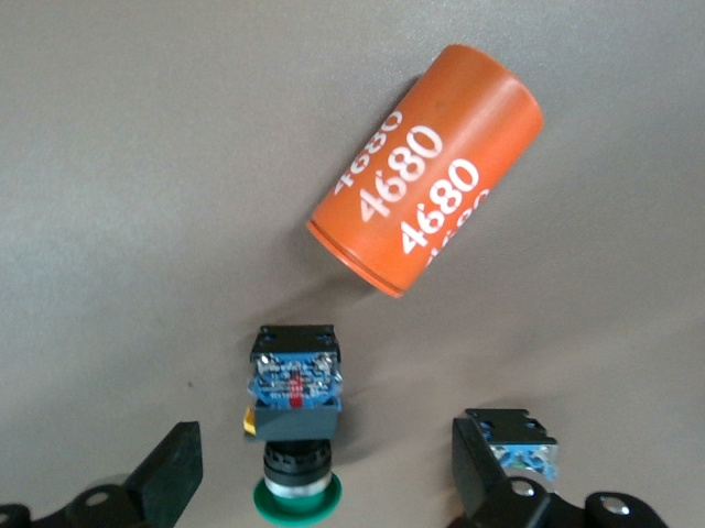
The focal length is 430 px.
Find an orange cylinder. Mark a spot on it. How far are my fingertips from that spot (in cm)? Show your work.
Where the fingertips would meet: pixel (329, 429), depth ≈ 16.4 cm
Orange cylinder: pixel (466, 121), depth ≈ 13.5 cm
Forward = object depth − fingertip depth = 13.5 − 16.4 = -2.9 cm
Right of the fingertips ≈ 4.5 cm
Down from the fingertips ≈ -10.9 cm
Distance = √(forward² + right² + down²) = √((-2.9)² + 4.5² + (-10.9)²) = 12.1 cm
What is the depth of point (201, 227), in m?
0.173
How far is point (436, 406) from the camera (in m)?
0.205
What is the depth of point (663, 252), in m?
0.198
